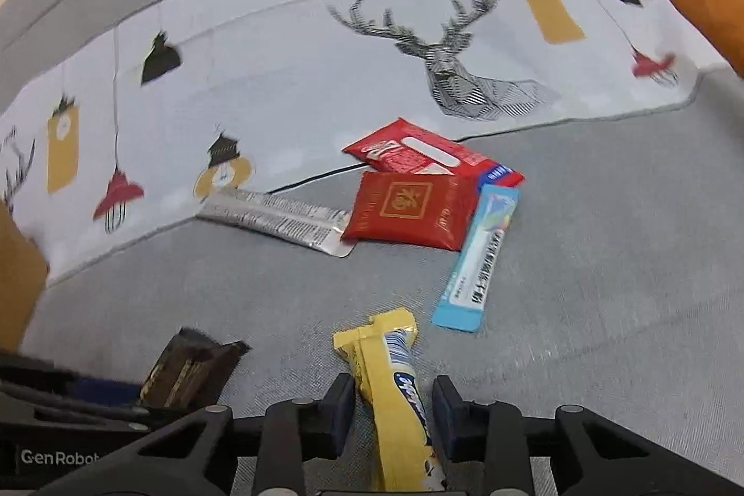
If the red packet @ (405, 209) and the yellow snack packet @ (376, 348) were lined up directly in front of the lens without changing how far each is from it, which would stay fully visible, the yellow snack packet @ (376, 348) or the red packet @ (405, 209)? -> the yellow snack packet
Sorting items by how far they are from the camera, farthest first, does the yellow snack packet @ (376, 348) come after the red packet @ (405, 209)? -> yes
